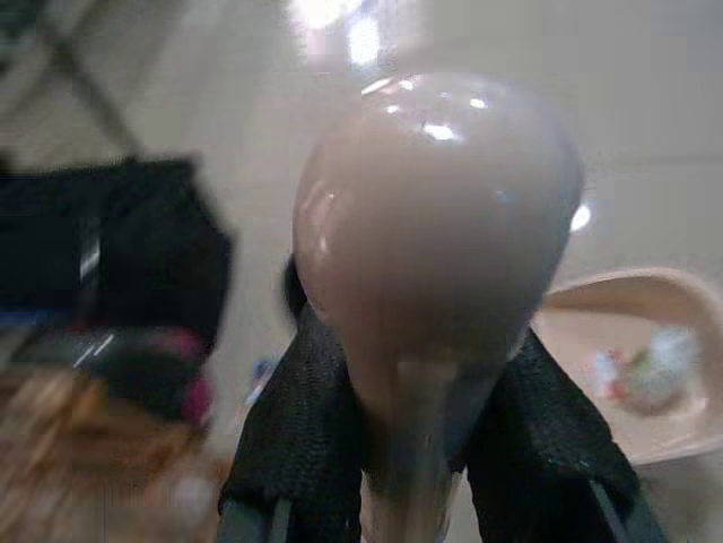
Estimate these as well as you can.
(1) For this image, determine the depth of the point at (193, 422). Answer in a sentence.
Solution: The camera depth at the point at (193, 422) is 30.1 in.
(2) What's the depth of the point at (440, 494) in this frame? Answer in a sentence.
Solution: In this image, the depth of the point at (440, 494) is roughly 3.1 in.
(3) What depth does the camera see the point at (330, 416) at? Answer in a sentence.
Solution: From the lens, the point at (330, 416) is about 2.5 in away.
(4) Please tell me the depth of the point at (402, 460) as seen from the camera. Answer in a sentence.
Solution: From the viewpoint of this photo, the point at (402, 460) is 2.7 in away.
